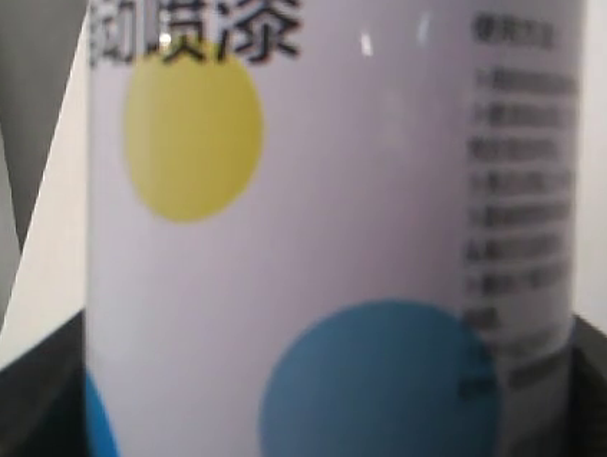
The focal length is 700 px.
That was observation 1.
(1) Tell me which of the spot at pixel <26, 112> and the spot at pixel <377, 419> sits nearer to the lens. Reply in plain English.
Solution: The spot at pixel <377, 419> sits closer.
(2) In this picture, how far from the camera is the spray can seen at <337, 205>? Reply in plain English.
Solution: The depth is 2.7 in.
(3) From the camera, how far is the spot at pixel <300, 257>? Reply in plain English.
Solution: The spot at pixel <300, 257> sits about 2.7 in away.
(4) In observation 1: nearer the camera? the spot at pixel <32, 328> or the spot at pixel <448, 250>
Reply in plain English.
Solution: I'd say the spot at pixel <448, 250>.
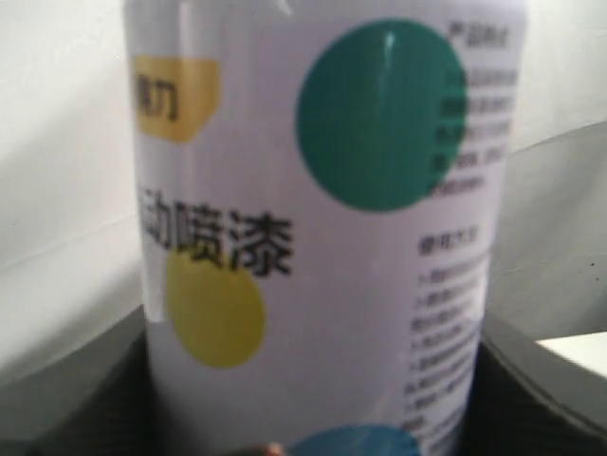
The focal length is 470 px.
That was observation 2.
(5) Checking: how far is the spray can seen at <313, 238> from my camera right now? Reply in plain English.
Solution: I'd say 2.5 in.
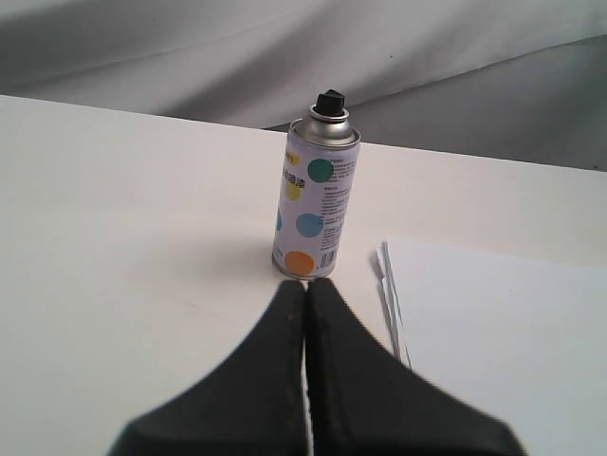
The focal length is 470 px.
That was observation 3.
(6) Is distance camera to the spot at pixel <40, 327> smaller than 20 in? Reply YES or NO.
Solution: YES.
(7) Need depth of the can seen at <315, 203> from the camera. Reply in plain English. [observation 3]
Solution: Maybe 14.8 in.
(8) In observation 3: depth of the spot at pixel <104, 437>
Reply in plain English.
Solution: I'd say 10.7 in.
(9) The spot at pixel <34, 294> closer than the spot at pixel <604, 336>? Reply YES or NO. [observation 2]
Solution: NO.
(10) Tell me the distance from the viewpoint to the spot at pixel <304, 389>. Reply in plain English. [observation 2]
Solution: It's 2.7 in away.
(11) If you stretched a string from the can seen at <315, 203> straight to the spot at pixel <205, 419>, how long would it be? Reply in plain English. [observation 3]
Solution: Estimated: 12.4 in.
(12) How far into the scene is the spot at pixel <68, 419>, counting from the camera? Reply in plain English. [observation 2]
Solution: 2.5 in or so.
